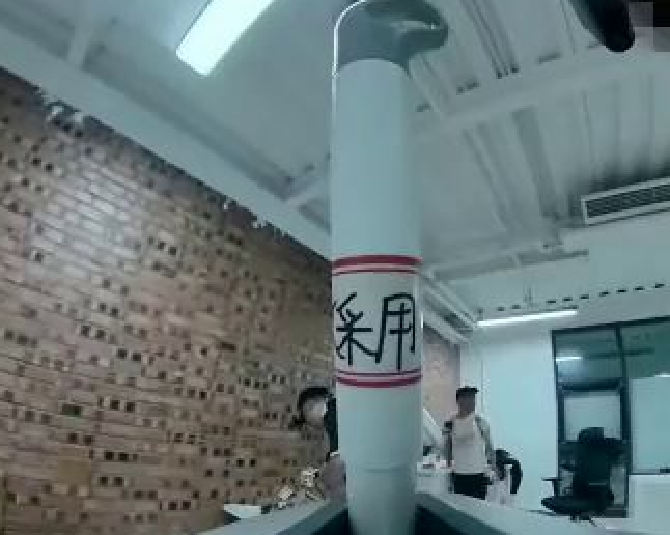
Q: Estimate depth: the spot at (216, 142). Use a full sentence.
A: Along the camera's viewing axis, the spot at (216, 142) is 2015 millimeters out.
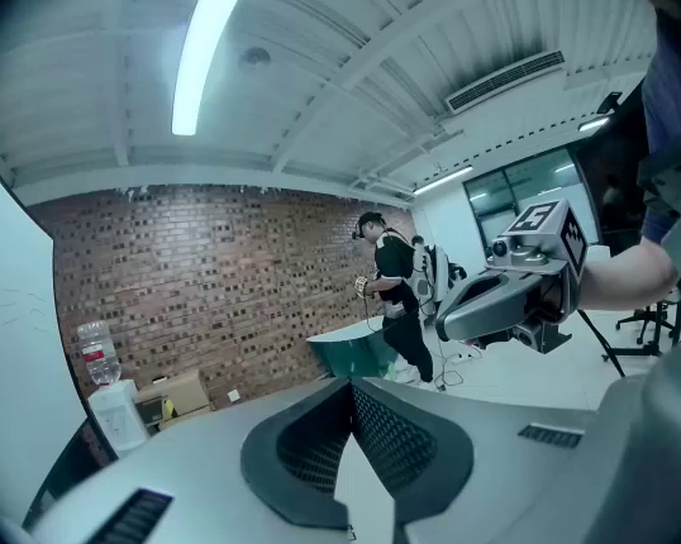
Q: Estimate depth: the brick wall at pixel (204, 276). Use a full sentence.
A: Along the camera's viewing axis, the brick wall at pixel (204, 276) is 1500 millimeters out.
